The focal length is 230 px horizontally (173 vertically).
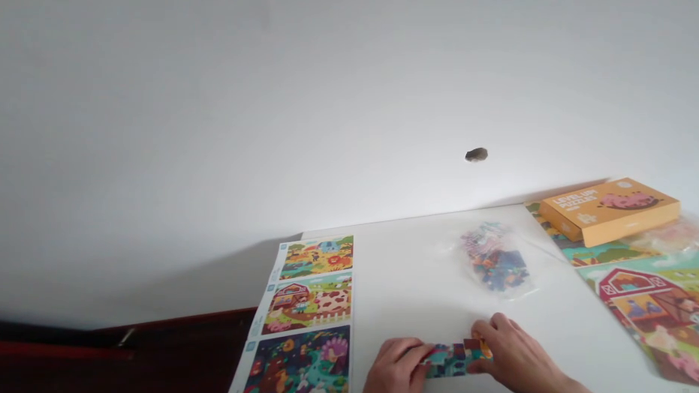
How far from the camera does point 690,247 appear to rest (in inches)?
9.82

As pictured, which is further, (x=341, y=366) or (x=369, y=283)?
(x=369, y=283)

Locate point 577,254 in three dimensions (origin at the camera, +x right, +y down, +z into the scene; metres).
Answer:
(0.439, 0.153, 0.348)

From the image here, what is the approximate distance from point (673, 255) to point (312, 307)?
27.18 inches

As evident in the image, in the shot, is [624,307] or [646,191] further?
[646,191]

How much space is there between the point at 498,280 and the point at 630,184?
0.41 m

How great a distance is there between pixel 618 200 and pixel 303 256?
2.286 ft

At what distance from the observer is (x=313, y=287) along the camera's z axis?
50.1cm

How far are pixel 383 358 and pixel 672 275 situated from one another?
52.1cm

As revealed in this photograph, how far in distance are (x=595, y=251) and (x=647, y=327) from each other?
16.8 centimetres

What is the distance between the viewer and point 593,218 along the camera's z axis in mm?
333

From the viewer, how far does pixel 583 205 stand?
1.191 ft

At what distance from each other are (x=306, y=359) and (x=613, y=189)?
0.72 metres

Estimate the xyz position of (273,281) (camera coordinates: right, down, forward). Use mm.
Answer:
(-146, 231, 543)

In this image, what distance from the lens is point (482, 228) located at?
1.441 feet

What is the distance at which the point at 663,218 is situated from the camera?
0.964ft

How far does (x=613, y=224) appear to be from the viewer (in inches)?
12.34

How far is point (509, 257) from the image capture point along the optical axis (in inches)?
14.73

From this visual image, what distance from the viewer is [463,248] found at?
42.2 cm

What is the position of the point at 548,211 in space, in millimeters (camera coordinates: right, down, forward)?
(427, 44, 411)

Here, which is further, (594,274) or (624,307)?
(594,274)
